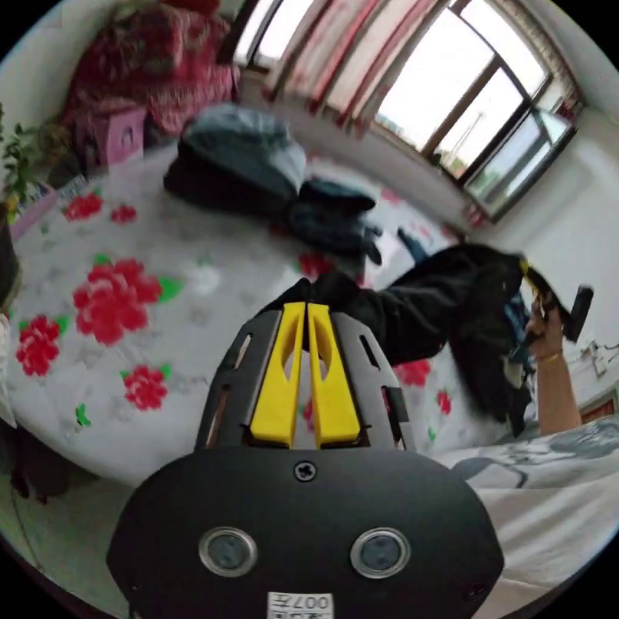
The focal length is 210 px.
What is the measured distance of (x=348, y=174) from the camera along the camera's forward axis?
4.307ft

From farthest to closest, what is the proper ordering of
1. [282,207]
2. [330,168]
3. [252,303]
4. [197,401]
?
[330,168]
[282,207]
[252,303]
[197,401]

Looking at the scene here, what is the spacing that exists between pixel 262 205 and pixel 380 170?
1.447 meters

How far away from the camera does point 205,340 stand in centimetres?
38.5

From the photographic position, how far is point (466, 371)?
26.92 inches

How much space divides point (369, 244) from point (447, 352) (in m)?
0.505

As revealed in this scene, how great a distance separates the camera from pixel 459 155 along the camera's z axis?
1.536 metres

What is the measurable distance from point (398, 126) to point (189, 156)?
1857 millimetres

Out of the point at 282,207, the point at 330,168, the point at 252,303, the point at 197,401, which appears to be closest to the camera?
the point at 197,401

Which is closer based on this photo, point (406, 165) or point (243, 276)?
point (243, 276)

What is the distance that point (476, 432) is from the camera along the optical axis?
57.6 centimetres

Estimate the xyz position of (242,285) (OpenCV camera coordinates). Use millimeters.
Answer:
(-157, -56, 488)

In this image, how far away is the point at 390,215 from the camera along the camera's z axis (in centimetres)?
121.6

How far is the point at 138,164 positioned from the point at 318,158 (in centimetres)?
111.7

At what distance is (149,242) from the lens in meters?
0.424

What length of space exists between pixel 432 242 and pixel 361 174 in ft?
2.465

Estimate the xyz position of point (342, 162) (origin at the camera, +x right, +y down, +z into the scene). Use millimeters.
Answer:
(248, -1112, 1400)

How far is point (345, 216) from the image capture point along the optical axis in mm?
626

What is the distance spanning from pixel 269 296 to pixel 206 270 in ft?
0.533

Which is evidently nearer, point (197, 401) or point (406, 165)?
point (197, 401)

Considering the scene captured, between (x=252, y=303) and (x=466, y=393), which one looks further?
(x=466, y=393)

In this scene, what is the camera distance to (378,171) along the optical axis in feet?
5.003

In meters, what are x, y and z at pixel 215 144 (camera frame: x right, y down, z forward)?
(-0.237, -0.413, 0.415)
